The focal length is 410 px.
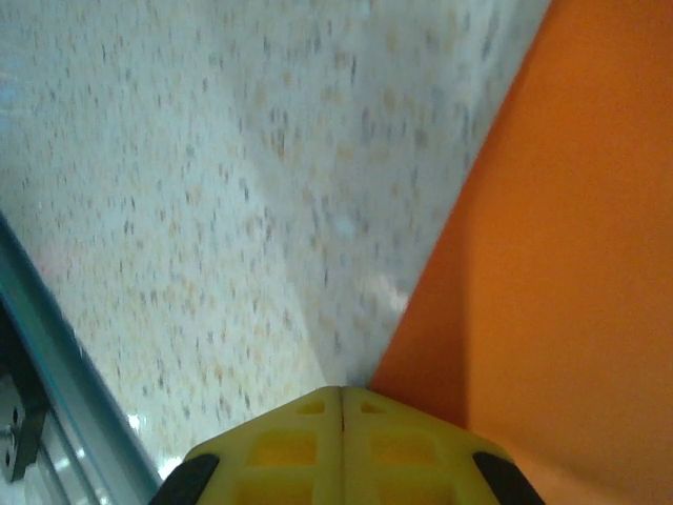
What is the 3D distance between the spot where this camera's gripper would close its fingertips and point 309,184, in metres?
0.05

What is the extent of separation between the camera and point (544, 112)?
0.07 m

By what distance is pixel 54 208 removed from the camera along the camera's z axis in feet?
0.64

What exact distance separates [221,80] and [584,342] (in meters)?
0.11

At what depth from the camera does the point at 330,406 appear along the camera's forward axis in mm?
79

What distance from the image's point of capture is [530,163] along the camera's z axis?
0.221 ft

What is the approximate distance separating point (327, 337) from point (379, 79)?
5.8 centimetres

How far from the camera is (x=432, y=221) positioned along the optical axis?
80 millimetres

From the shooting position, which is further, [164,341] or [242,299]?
[164,341]

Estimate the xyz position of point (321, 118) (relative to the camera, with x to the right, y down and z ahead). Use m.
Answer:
(-0.004, -0.032, 0.095)

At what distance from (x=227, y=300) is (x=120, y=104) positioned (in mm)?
89

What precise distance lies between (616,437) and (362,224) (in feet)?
0.19

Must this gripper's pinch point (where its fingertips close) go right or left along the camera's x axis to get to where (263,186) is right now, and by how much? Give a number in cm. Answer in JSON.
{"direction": "left", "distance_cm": 2.1}

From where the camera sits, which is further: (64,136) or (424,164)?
(64,136)

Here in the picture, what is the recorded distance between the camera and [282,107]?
0.10m

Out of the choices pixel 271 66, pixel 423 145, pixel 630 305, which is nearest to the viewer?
pixel 630 305

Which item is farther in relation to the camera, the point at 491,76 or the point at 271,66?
the point at 271,66

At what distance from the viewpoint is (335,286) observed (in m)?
0.10

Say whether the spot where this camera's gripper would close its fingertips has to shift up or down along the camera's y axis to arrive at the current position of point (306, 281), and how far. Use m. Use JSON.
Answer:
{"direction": "up", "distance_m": 0.029}

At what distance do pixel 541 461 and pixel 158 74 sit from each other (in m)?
0.15

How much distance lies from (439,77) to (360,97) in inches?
0.71

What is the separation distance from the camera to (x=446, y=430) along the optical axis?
0.07 meters

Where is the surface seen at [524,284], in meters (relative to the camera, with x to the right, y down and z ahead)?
(0.031, 0.005, 0.069)

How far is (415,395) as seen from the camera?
3.26 inches

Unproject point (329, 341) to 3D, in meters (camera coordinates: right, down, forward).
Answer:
(-0.002, 0.020, 0.097)

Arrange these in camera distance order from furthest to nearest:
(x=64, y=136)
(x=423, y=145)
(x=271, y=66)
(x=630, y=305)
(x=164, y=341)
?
(x=64, y=136), (x=164, y=341), (x=271, y=66), (x=423, y=145), (x=630, y=305)

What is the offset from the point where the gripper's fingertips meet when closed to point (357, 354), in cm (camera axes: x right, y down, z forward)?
(0.3, -1.3, 0.0)
